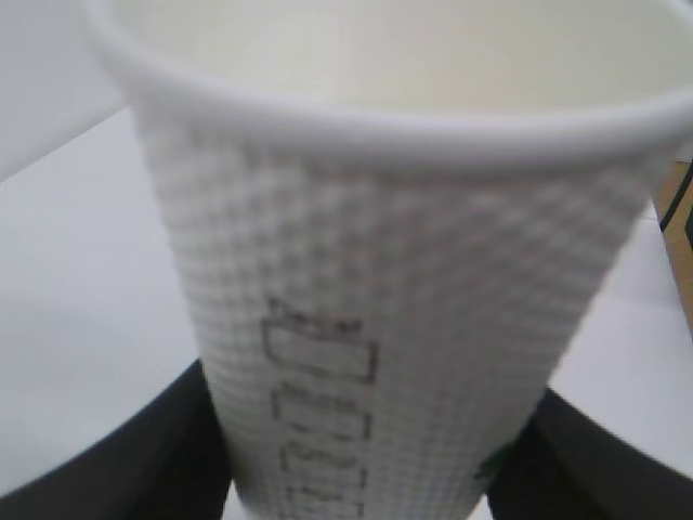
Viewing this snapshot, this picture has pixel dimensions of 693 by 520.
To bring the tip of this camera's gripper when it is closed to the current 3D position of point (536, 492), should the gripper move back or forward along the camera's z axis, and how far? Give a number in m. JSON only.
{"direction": "back", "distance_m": 0.039}

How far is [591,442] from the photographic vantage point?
3.09 inches

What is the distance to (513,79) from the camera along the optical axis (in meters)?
0.10

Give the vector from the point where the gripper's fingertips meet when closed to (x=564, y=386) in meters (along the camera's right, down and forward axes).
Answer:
(0.122, 0.050, 0.184)

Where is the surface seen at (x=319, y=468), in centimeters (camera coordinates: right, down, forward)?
(-0.4, 3.2, 7.6)

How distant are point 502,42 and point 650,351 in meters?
0.29

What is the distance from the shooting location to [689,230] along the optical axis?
413 mm

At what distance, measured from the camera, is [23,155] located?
0.53 meters

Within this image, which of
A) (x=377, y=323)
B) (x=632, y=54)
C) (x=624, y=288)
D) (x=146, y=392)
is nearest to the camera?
(x=377, y=323)

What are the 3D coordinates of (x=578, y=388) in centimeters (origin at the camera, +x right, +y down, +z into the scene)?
(13.1, 8.2, 30.3)

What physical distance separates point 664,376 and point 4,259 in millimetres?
457

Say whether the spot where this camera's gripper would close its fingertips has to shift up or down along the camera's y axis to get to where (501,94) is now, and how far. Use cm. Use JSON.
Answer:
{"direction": "up", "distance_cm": 6.0}

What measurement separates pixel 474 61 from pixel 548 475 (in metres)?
0.07

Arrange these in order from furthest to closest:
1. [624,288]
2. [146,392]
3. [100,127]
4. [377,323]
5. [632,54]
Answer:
[100,127], [624,288], [146,392], [632,54], [377,323]

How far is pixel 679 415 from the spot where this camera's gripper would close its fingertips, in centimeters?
25.0

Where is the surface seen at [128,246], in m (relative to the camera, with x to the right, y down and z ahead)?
(-0.171, 0.003, 0.418)

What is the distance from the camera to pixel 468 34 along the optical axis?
0.342 feet

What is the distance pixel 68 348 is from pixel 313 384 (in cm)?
32.2

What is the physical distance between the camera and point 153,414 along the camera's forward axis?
0.09 meters

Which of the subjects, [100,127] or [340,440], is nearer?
[340,440]

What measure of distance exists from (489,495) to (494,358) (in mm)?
55

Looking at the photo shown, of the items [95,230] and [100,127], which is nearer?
[95,230]

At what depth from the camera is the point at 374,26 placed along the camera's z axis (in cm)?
10.9

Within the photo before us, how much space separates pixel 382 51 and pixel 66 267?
364 millimetres

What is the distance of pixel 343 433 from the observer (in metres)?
0.07

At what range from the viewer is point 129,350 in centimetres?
33.1

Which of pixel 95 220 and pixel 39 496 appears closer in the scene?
pixel 39 496
